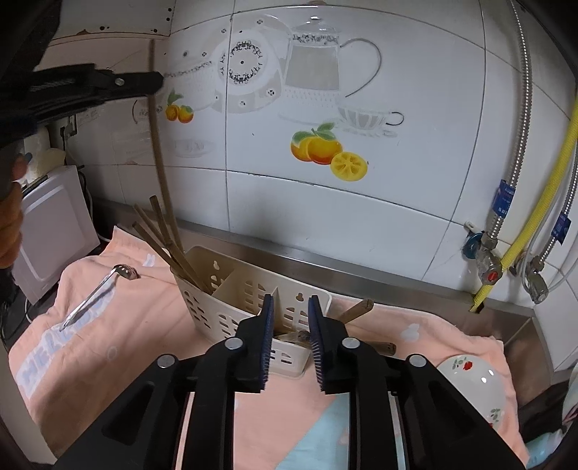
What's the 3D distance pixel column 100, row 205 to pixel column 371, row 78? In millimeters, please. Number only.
683
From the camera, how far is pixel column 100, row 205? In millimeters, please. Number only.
454
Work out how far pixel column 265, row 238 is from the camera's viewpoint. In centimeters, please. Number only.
36.0
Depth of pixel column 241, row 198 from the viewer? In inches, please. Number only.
13.1
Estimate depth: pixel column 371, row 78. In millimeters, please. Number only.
185
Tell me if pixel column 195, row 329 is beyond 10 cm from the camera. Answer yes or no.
yes
